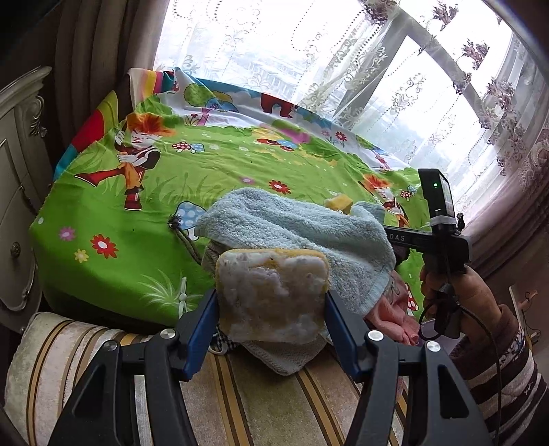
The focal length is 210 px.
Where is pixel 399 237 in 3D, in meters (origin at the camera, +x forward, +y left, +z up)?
(0.215, -0.151, -0.001)

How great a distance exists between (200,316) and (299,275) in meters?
0.05

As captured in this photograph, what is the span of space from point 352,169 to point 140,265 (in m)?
0.54

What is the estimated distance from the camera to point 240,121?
50.2 centimetres

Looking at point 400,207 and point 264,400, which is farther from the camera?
point 400,207

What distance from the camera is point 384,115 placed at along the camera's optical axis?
0.58m

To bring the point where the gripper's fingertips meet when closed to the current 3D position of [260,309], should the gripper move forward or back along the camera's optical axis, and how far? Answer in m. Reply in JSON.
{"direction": "back", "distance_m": 0.025}

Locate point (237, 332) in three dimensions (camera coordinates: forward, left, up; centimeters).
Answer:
(10.6, 1.8, -5.2)

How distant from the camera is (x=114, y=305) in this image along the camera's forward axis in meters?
0.16

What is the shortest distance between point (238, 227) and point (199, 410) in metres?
0.14

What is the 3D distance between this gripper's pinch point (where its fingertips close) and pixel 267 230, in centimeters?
4.7

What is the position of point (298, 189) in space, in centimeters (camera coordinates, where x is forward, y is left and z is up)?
(38.3, -5.2, 8.7)

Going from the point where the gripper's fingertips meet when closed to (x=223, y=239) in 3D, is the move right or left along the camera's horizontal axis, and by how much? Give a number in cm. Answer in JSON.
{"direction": "left", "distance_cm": 3.4}

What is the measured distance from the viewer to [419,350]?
6.1 cm

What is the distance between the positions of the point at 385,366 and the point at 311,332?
0.190 feet

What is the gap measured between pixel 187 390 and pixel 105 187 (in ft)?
0.89

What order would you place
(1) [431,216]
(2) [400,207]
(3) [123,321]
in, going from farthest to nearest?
(2) [400,207]
(1) [431,216]
(3) [123,321]

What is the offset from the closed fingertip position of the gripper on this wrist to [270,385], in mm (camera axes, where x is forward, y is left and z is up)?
(7, 0, -82)

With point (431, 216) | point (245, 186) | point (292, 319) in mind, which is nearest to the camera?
point (292, 319)

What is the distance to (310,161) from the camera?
479 millimetres

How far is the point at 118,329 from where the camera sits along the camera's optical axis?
16.4 cm

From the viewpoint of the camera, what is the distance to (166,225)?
0.785 feet

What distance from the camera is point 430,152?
2.184 feet

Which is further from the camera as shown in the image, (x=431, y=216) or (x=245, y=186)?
(x=245, y=186)

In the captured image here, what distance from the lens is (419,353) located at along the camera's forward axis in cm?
6.0

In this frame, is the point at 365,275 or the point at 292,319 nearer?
the point at 292,319

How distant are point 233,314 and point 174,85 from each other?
0.57 meters
